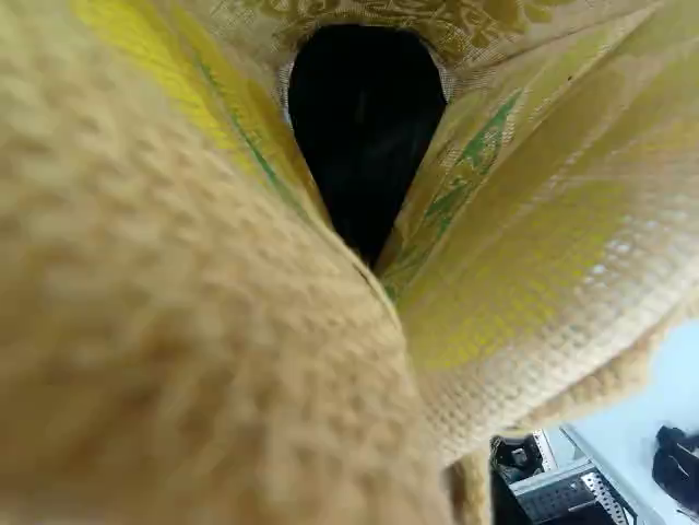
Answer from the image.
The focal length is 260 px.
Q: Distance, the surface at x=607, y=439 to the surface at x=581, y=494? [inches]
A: It comes to 21.4 in.
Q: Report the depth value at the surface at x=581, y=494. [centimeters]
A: Close to 38.3 cm.
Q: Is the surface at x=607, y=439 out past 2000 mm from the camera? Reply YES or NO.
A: NO
